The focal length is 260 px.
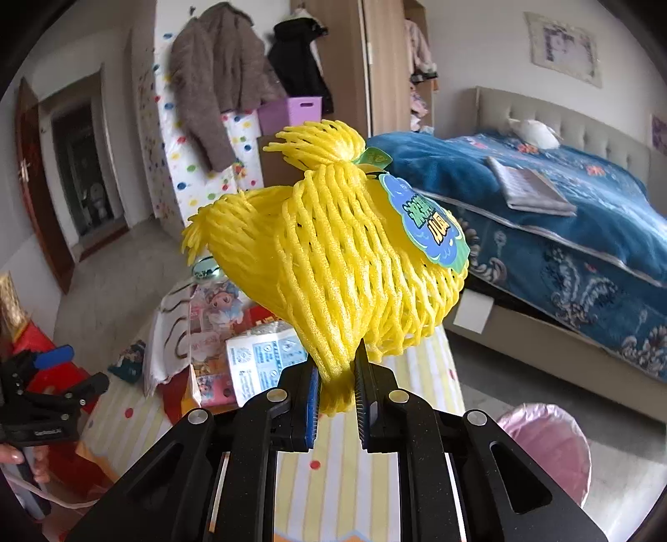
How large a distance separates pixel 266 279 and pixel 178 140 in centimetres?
148.3

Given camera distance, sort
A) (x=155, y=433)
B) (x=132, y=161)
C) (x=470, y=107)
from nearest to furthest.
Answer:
(x=155, y=433), (x=470, y=107), (x=132, y=161)

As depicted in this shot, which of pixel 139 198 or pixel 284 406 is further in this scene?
pixel 139 198

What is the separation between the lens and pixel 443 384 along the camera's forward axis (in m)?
0.254

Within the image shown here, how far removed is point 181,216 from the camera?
1.276 m

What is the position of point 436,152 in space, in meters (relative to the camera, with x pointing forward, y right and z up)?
(0.472, 0.214, 0.281)

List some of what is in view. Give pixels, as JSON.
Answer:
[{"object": "yellow foam net", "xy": [334, 254]}]

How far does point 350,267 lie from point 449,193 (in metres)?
0.437

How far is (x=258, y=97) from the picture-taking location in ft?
3.847

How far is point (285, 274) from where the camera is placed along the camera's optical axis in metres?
0.096

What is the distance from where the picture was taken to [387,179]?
0.382 ft

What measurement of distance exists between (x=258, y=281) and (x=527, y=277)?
0.528 meters

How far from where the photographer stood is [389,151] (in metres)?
0.483

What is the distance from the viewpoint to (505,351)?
567mm

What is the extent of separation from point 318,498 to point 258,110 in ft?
5.904

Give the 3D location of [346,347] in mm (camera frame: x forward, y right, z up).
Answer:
(102, 4, -26)

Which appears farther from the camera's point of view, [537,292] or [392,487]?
[537,292]

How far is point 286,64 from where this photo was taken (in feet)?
3.835
